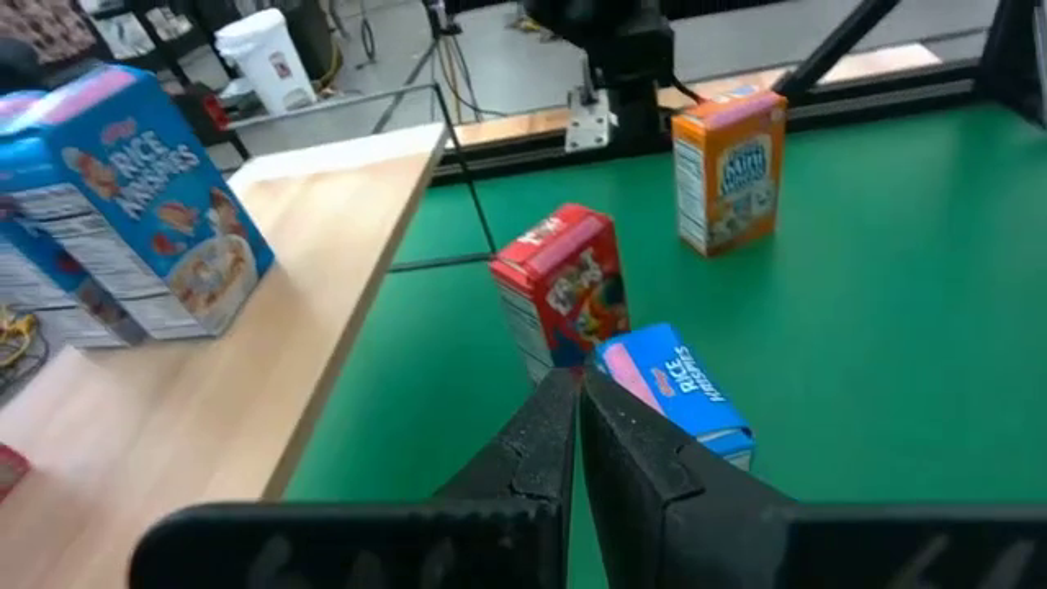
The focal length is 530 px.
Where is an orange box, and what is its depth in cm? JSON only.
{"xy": [728, 131], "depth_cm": 39.3}
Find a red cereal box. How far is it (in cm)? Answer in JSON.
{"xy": [558, 267], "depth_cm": 31.3}
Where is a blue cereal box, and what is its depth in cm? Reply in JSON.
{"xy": [648, 360], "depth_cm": 23.9}
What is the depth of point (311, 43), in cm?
364.2
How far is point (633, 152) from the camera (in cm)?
61.9
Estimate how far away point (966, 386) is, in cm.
32.5
